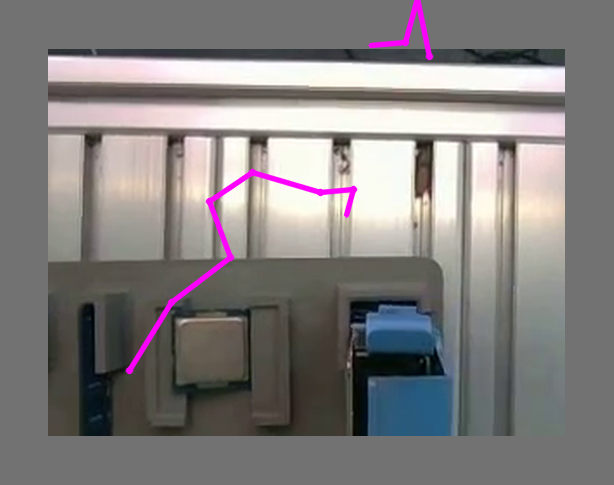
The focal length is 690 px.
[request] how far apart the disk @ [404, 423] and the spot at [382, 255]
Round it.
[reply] 7 in
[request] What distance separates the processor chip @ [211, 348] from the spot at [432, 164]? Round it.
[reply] 5 in
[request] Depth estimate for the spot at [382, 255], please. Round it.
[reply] 13 in
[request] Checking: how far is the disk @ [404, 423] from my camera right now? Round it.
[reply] 7 in
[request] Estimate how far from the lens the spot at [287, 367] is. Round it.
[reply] 12 in
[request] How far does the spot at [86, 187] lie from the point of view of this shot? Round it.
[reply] 14 in
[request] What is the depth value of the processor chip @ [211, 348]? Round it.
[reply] 12 in
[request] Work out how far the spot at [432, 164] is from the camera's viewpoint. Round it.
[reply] 13 in
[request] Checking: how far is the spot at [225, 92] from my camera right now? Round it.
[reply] 13 in
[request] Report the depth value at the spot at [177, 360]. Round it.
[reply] 12 in
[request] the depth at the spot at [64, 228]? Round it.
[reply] 14 in
